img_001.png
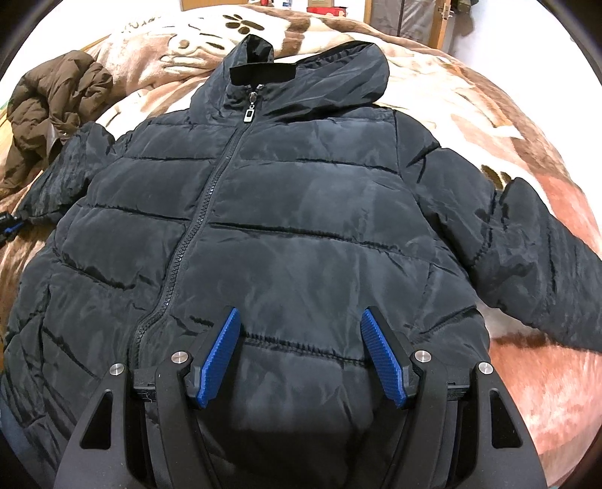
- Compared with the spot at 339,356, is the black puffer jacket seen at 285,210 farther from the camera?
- yes
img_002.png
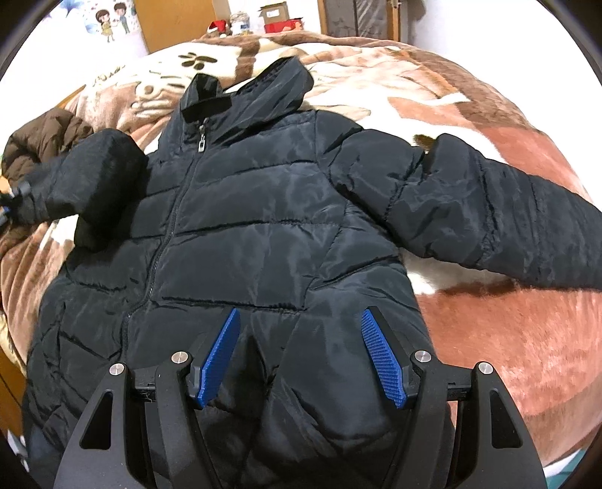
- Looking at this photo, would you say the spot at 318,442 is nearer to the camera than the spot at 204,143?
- yes
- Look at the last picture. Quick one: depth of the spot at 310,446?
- The camera is 9.6 cm from the spot at 310,446.
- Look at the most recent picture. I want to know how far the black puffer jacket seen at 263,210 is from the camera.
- Roughly 21.3 cm from the viewpoint.
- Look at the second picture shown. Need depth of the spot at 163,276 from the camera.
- I'd say 19.5 cm.
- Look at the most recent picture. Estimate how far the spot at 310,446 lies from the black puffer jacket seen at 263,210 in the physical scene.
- About 19.3 cm.
